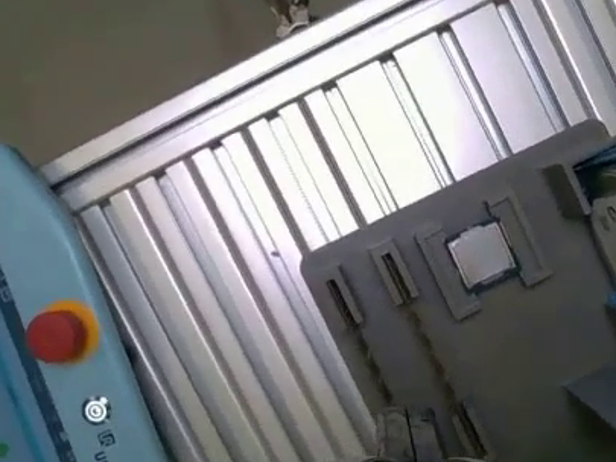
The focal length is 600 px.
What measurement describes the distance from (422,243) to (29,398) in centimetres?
24.9

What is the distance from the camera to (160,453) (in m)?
0.36

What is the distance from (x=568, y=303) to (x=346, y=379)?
146mm

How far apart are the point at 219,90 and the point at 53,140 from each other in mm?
927

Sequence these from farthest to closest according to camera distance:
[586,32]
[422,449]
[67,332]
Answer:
[586,32]
[67,332]
[422,449]

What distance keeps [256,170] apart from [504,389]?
20.5 centimetres

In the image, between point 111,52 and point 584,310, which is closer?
point 584,310

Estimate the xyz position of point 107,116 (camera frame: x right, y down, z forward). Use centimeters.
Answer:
(-37.7, -21.6, 118.4)

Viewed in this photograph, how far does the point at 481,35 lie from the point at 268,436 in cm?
28.4

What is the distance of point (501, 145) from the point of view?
1.196ft

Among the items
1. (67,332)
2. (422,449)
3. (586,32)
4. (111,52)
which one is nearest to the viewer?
(422,449)

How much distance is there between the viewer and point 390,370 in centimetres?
36.3

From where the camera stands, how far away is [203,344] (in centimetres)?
38.4

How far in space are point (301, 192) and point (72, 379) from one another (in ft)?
0.57

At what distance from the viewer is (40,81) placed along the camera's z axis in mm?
1202

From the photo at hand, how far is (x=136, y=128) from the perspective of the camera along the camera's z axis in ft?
1.25

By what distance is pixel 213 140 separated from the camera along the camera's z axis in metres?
0.38

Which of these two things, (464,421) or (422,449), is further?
(464,421)

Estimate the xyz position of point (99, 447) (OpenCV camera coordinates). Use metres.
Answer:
(-0.122, 0.127, 0.356)

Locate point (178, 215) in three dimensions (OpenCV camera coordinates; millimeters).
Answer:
(-80, -10, 387)

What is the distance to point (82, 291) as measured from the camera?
1.172ft

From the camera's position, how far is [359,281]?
0.36m
